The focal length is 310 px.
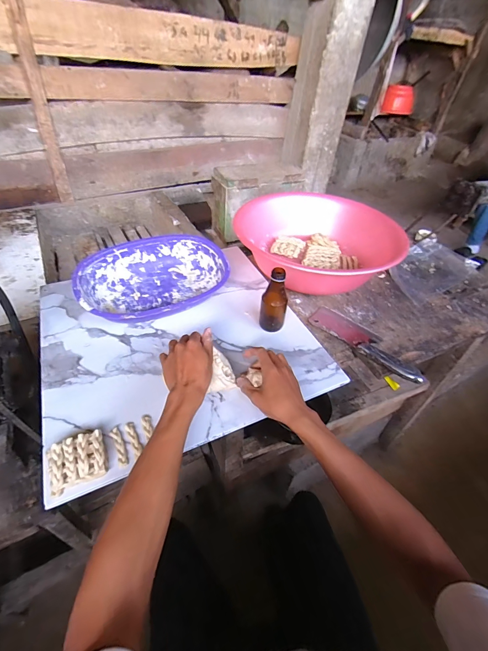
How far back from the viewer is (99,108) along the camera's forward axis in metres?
1.396

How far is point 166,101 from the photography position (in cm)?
151.3

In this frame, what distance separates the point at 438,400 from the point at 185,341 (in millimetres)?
1662

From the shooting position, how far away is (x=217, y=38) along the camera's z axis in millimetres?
1478

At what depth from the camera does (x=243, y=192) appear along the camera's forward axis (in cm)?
110.4

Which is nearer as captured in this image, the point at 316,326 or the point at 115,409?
the point at 115,409

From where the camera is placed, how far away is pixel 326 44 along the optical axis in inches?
61.43

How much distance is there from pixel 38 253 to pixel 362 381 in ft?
4.087

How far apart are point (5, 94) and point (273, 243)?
1.277m

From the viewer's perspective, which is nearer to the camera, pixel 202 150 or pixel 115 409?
pixel 115 409

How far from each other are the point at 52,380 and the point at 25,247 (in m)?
0.909

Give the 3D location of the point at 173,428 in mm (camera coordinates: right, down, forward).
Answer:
(-90, 131, 390)

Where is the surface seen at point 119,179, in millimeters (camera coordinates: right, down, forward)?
(-650, -760, 1604)

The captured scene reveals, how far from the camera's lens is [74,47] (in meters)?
1.226

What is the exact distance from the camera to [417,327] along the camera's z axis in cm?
69.4

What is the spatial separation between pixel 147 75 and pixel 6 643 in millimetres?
2052

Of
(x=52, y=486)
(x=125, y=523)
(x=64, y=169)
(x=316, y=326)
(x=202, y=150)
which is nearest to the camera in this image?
(x=125, y=523)

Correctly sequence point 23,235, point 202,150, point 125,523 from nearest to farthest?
point 125,523 < point 23,235 < point 202,150

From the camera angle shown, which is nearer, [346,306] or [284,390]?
[284,390]

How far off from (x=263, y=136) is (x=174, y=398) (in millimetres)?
1990

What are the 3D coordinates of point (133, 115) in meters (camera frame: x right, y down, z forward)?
(-0.528, -1.008, 1.473)

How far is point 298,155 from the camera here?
76.13 inches

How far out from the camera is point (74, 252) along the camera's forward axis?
1476 mm
